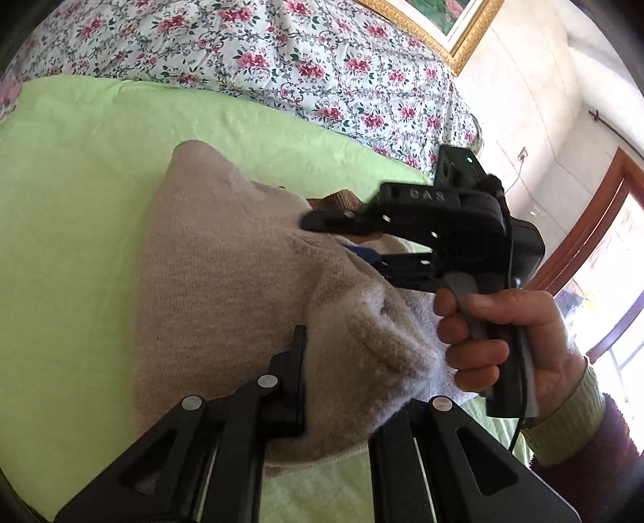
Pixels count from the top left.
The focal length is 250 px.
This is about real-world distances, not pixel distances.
- distance between the spot at pixel (x=367, y=92) and the spot at pixel (x=188, y=115): 376 mm
- lens-to-spot at pixel (x=322, y=141) distance: 465 mm
- the spot at pixel (x=158, y=395)–the spot at pixel (x=322, y=141) distance: 501 mm
